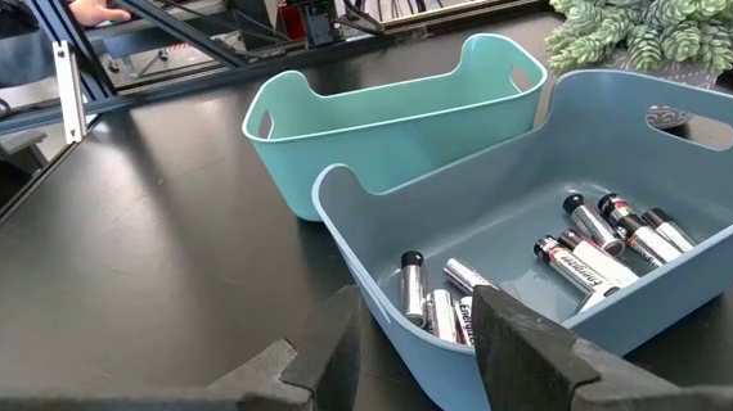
Distance-wise, which is closer to the fingertips: the silvery battery at column 614, row 270 or the silver battery at column 459, row 271?
=> silver battery
Give the straight-line distance between the silver-and-black cylindrical battery at column 584, row 216 and the tool tip. I need it in millimetres. Number only.
=> 192
